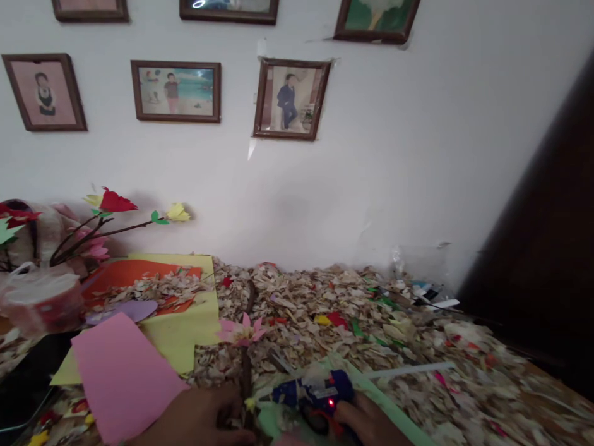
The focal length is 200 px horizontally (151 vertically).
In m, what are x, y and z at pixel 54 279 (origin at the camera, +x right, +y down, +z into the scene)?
(-0.426, 0.135, 0.261)

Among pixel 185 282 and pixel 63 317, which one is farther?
pixel 185 282

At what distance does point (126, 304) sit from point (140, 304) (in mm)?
38

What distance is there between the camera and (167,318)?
349 millimetres

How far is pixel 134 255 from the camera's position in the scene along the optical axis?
0.512 metres

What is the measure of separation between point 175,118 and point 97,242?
45.1 cm

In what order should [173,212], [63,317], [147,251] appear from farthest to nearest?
[147,251], [173,212], [63,317]

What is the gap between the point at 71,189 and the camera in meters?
0.425

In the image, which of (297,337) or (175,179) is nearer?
(297,337)

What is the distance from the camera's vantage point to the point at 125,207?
36.5 cm

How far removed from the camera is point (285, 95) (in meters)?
0.461

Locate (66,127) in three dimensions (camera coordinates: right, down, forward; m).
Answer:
(-0.550, -0.307, 0.358)

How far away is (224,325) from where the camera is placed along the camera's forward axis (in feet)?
1.230

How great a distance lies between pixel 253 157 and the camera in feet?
1.660

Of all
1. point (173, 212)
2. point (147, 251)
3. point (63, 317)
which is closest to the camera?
point (63, 317)

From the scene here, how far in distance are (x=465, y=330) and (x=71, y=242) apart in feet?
2.956

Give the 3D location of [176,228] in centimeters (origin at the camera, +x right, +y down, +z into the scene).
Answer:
(-35.5, 2.1, 52.6)

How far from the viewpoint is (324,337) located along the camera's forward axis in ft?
1.444

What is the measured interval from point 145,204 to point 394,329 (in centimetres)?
70.7

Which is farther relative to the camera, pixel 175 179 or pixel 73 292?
pixel 175 179

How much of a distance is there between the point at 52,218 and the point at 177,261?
1.070 ft

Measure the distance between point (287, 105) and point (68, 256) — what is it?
69.3 centimetres

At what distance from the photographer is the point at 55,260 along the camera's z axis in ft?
1.064
